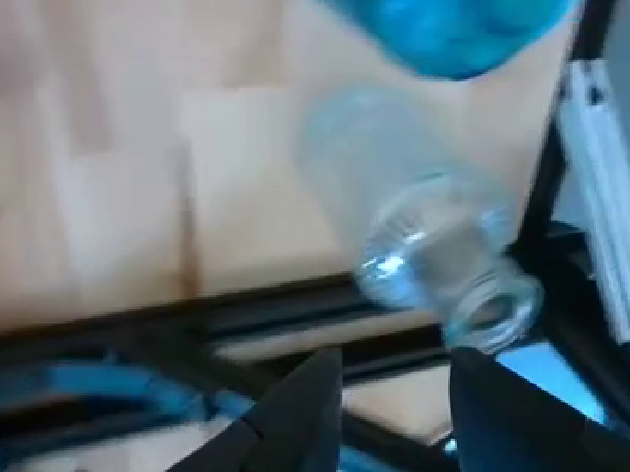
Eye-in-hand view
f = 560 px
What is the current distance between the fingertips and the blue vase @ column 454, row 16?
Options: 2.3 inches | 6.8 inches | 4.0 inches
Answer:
4.0 inches
